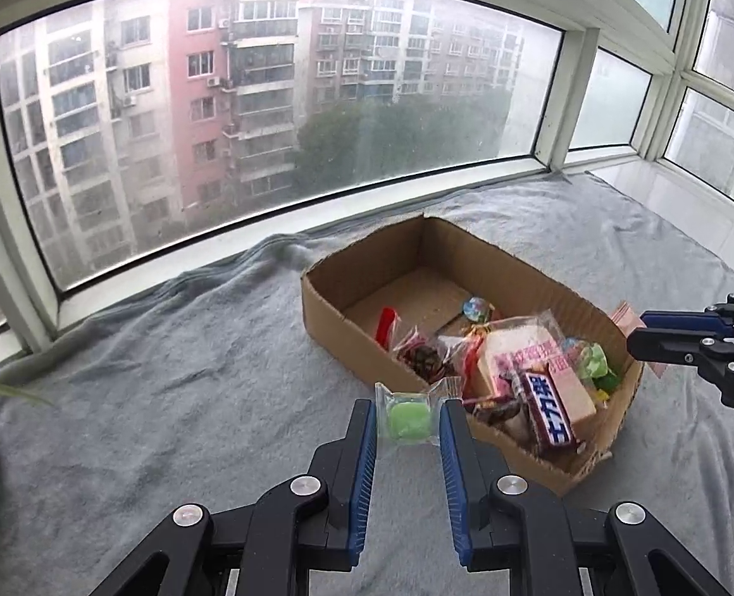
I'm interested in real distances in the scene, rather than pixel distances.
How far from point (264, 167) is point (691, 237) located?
800 mm

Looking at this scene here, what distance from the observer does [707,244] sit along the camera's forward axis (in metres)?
0.583

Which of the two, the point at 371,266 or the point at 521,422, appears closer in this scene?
the point at 521,422

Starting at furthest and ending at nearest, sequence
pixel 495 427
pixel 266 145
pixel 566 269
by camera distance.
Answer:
1. pixel 566 269
2. pixel 266 145
3. pixel 495 427

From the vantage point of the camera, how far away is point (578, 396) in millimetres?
246

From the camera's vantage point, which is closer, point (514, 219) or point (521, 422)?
point (521, 422)

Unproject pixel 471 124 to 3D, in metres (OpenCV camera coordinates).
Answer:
(0.162, -0.281, 0.568)

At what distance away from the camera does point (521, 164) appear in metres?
0.677

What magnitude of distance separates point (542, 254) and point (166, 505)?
0.487 m

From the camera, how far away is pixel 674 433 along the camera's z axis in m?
0.261

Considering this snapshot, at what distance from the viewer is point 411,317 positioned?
35.9 cm

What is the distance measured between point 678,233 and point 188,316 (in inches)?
33.15

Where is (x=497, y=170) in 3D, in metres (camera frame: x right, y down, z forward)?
(0.227, -0.229, 0.638)

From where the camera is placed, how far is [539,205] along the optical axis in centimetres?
58.1

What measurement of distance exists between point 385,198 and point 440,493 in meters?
0.386

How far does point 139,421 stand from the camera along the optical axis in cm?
25.8

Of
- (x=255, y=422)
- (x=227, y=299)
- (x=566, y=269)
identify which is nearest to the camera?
(x=255, y=422)

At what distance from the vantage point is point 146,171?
0.331m

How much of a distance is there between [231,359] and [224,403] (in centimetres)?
4.4

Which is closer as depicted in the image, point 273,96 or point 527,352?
point 527,352

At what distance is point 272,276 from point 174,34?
268 millimetres

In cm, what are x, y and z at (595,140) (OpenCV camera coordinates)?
(60.6, -43.9, 86.2)

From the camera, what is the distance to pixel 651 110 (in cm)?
92.2
